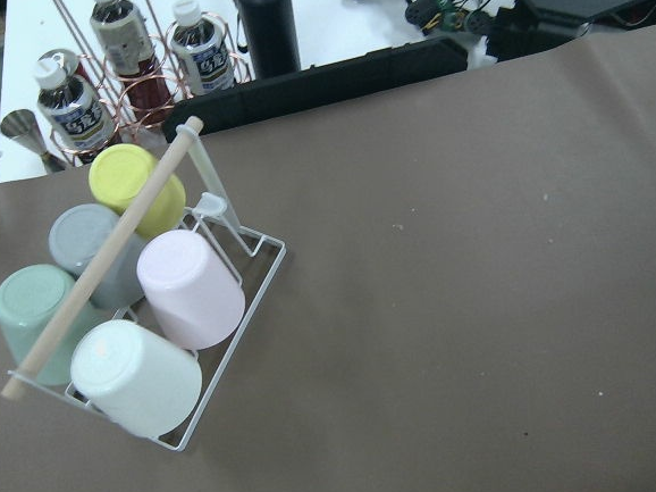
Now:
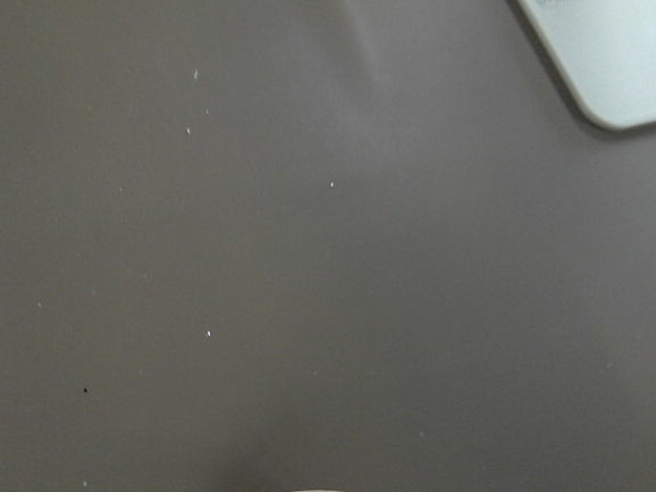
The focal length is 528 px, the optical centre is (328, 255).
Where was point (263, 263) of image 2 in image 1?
[632, 337]
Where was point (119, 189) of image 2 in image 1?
[517, 288]
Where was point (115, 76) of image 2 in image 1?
[493, 206]
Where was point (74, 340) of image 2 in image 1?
[514, 395]
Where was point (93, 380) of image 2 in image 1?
[534, 422]
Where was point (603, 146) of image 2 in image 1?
out of view
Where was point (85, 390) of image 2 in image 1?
[526, 433]
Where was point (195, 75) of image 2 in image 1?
[548, 199]
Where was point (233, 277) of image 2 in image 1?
[612, 349]
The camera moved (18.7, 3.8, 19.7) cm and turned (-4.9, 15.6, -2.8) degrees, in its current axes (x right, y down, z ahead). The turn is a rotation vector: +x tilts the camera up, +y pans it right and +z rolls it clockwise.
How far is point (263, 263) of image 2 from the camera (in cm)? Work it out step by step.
Same point in image 1: (632, 337)
Lens distortion: small
With the camera's turn undone = (632, 337) rotated by (4.9, -15.6, 2.8) degrees = (458, 295)
Disparity in x = 458 - 263 = 195 px
Pixels from centre = 458 - 328 = 130 px
Depth = (focal length * move right - pixels from centre * move ahead) / disparity = (528 * 18.7 - 130 * 19.7) / 195 = (9873.6 - 2561) / 195 = 7312.6 / 195 = 37.5 cm
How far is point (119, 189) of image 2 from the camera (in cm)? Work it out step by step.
Same point in image 1: (517, 288)
Lens distortion: small
With the camera's turn undone = (517, 288) rotated by (4.9, -15.6, 2.8) degrees = (365, 247)
Disparity in x = 365 - 119 = 246 px
Pixels from centre = 365 - 328 = 37 px
Depth = (focal length * move right - pixels from centre * move ahead) / disparity = (528 * 18.7 - 37 * 19.7) / 246 = (9873.6 - 728.9) / 246 = 9144.7 / 246 = 37.2 cm
